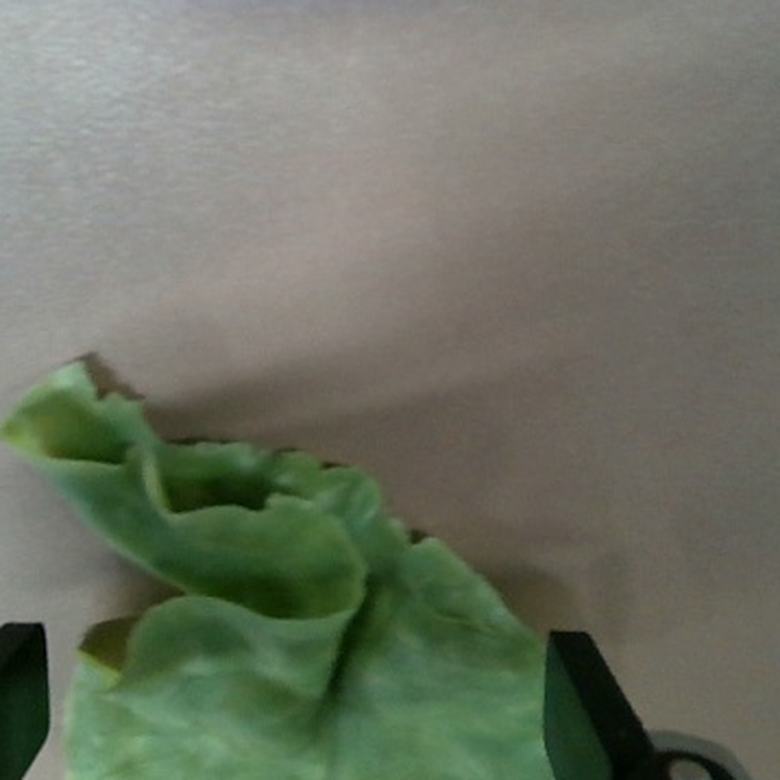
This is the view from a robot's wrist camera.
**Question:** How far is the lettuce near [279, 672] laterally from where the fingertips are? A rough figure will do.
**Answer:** Left by 2 mm

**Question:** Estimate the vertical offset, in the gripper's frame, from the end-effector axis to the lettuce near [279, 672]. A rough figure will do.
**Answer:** Up by 9 mm

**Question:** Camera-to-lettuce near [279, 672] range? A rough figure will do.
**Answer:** Approximately 146 mm

